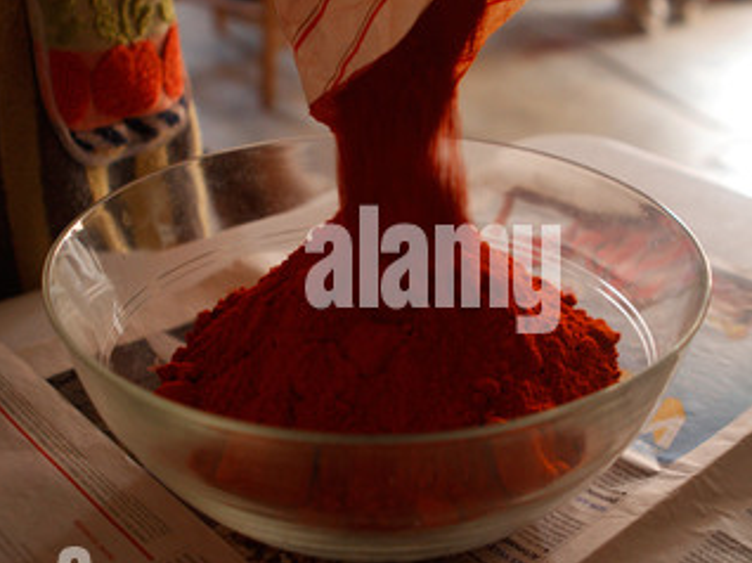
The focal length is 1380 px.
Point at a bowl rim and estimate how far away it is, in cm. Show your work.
Location: (367, 438)
Opposite edges: (60, 334), (708, 311)
Apparent span = sqrt((708 - 60)^2 + (334 - 311)^2) = 648 px
Real span ≈ 23.8 cm
Distance from the camera = focal length * real span / apparent span = 1380 * 23.8 / 648 = 50.7 cm
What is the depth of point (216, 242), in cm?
72.0
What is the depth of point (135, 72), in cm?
72.6
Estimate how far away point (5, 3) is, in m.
0.682
